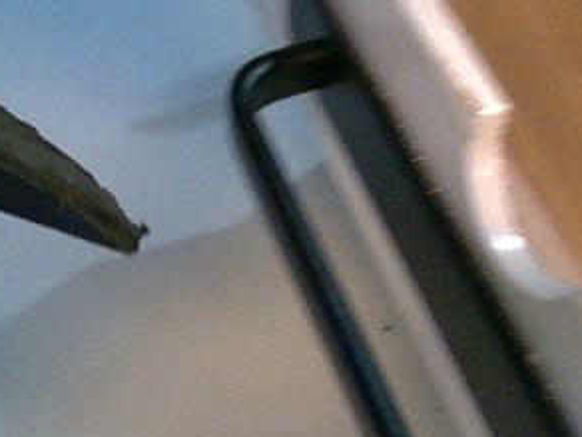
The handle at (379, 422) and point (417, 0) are 8.9 cm apart.
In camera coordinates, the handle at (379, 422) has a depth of 16.8 cm.
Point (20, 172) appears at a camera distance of 12.5 cm.
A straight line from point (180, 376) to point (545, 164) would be 17.9 cm long.
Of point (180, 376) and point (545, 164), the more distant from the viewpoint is point (180, 376).
